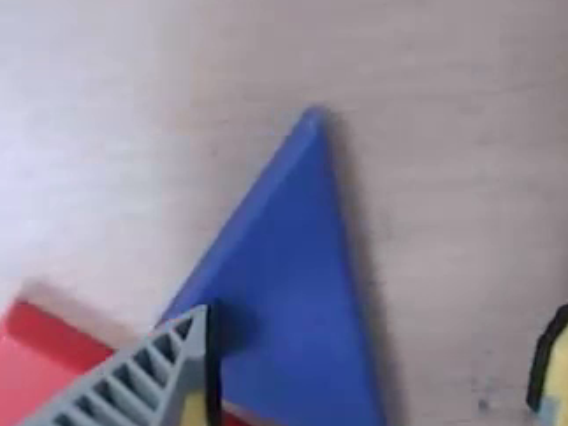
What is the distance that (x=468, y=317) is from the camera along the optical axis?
127mm

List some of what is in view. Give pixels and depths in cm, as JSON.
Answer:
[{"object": "dark blue triangle", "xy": [299, 301], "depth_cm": 12.2}]

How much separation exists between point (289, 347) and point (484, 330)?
0.102 feet

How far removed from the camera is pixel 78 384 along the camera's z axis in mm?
101

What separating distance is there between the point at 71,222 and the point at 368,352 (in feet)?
0.167

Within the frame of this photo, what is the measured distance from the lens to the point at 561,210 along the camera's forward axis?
0.383 feet

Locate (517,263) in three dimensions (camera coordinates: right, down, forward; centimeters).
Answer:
(3.5, 0.8, 12.2)

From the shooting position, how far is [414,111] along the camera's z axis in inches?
4.32

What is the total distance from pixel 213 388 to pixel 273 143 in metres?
0.036

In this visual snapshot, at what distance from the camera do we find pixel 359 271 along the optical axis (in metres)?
0.122

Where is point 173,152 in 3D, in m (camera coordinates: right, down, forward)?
(-0.016, -0.009, 0.113)

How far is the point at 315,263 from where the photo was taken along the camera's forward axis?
0.118 m

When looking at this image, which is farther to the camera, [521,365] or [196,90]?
[521,365]

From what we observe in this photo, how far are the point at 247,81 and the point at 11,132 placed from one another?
0.112 ft

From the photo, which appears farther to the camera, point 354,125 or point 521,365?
point 521,365

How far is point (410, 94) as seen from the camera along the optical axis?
0.108 metres

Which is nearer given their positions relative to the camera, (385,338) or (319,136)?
(319,136)

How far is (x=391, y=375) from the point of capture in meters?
0.132
